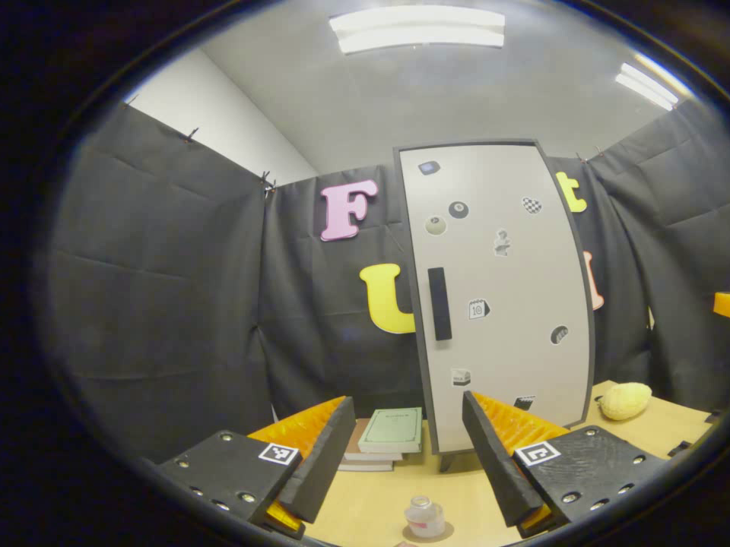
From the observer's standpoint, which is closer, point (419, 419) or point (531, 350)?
point (531, 350)

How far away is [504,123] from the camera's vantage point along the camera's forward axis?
5.718 ft

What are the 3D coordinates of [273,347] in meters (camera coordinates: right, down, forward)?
(-0.459, 0.399, 1.077)

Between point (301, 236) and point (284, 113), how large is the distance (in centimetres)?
172.5

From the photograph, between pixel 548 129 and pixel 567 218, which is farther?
pixel 548 129

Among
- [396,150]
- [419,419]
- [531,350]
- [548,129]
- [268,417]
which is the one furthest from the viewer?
[548,129]

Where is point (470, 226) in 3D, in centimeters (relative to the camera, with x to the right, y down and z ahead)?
(22.9, -12.2, 49.0)

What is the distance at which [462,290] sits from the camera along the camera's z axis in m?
0.471

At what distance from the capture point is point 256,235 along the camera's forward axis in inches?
48.19

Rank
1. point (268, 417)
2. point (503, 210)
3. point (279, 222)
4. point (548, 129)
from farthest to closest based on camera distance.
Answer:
point (548, 129) > point (279, 222) > point (268, 417) > point (503, 210)

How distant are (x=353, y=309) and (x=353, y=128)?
2.166m

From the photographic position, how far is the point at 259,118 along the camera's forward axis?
5.454 feet

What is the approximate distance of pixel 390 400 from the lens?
903 millimetres

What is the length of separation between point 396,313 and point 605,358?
1194mm

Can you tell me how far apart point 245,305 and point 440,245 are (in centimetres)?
94.2

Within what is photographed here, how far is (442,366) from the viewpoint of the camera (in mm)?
455

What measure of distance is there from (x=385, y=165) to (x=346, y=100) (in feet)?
4.220

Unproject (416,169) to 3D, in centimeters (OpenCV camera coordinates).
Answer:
(12.2, -30.7, 56.2)

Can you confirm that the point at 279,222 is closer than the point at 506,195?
No

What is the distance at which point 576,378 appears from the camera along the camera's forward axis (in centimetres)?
33.2

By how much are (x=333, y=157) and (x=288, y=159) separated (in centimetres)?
62.2

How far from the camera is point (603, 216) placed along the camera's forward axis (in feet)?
2.739

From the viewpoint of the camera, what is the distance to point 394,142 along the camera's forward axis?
7.606 ft
